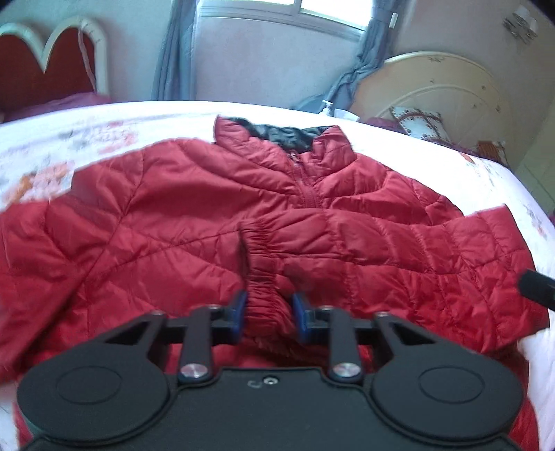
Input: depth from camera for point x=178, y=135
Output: Estimated at 12.4 inches.
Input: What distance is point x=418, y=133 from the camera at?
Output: About 43.7 inches.
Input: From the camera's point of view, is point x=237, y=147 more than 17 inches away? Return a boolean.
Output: False
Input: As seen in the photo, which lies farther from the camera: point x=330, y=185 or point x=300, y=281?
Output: I think point x=330, y=185.
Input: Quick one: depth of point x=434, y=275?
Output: The depth is 7.4 inches.
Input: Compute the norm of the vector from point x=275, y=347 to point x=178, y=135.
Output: Close to 11.6 inches.
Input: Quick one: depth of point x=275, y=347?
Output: Its depth is about 5.4 inches.
